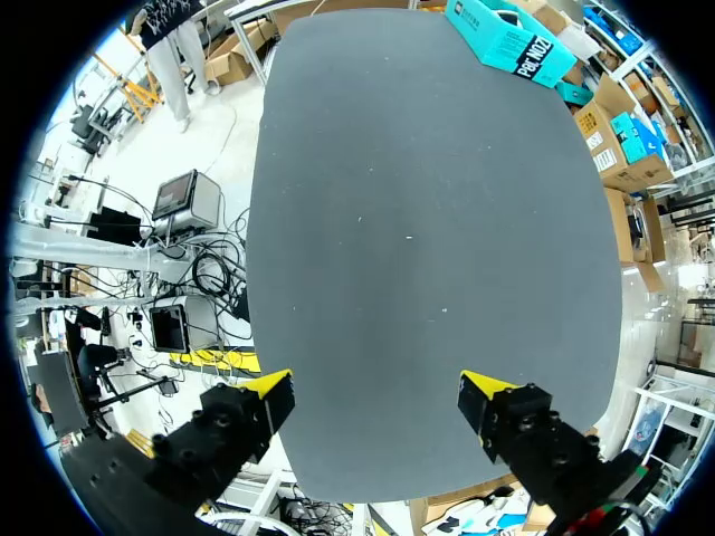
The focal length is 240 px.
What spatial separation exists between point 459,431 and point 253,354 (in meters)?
1.00

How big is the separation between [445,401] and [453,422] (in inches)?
1.62

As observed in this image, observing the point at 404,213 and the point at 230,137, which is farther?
the point at 230,137

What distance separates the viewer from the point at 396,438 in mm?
274

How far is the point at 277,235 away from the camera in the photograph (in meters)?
0.28

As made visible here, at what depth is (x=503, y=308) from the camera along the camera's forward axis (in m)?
0.28

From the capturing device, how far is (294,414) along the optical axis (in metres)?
0.27

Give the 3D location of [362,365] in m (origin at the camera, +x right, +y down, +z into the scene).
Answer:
(-0.013, 0.099, 0.277)

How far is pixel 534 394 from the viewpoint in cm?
6.4

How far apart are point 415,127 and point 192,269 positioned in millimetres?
1095

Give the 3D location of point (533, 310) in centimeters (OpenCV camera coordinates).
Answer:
(23.2, 3.8, 28.2)

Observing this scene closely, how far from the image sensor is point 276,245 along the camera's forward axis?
0.28m

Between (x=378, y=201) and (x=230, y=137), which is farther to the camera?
(x=230, y=137)

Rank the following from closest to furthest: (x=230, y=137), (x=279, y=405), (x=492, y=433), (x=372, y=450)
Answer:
(x=492, y=433) < (x=279, y=405) < (x=372, y=450) < (x=230, y=137)

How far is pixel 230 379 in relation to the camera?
1010mm

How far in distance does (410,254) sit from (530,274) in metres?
0.18

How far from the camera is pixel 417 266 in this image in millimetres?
281
